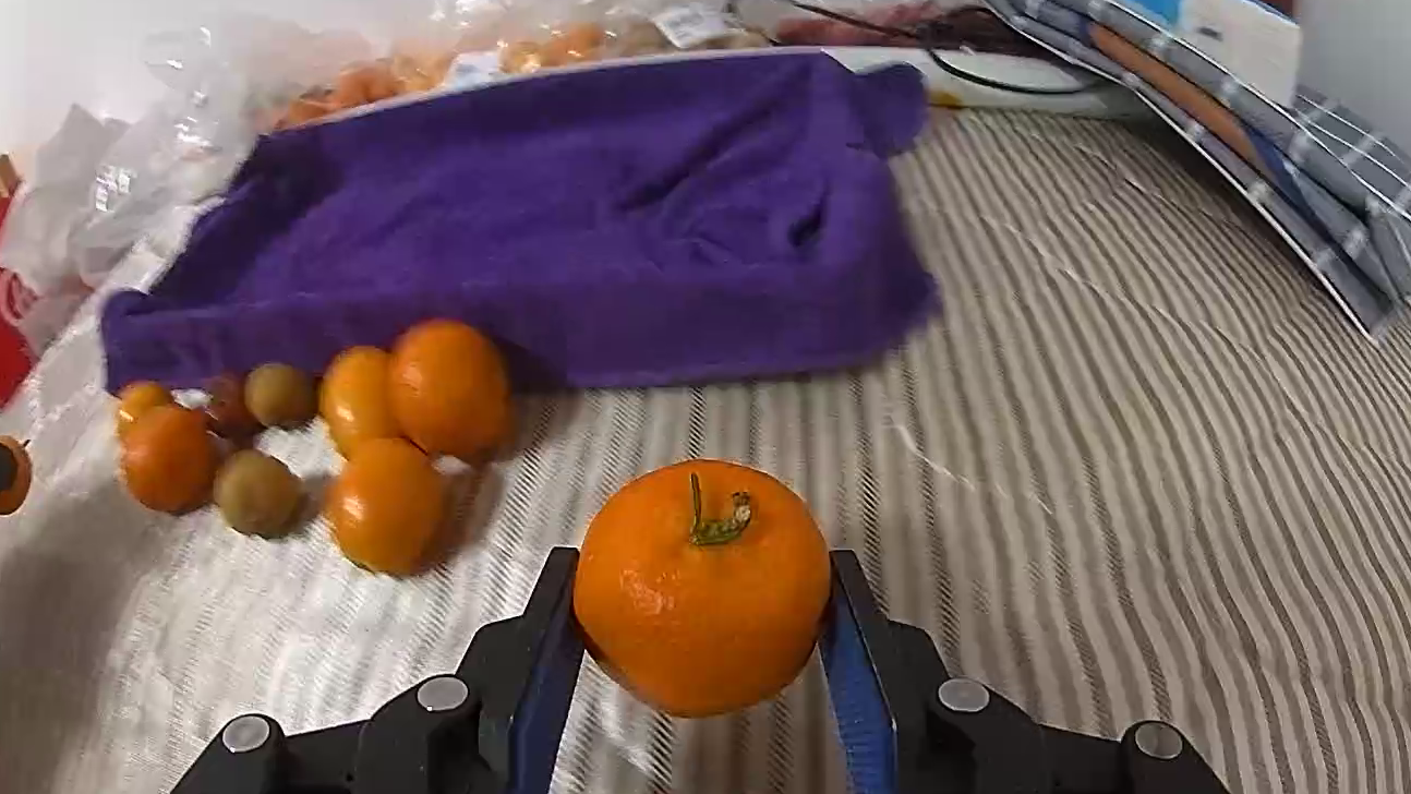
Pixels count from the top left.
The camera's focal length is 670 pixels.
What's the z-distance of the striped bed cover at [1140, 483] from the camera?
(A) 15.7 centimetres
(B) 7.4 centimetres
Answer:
(A)
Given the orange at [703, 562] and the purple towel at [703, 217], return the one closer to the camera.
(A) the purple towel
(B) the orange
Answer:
(B)
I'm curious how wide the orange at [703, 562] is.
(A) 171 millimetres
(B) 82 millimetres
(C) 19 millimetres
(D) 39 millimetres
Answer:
(D)
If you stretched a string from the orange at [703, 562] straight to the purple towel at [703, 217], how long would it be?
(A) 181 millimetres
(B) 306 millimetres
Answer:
(A)
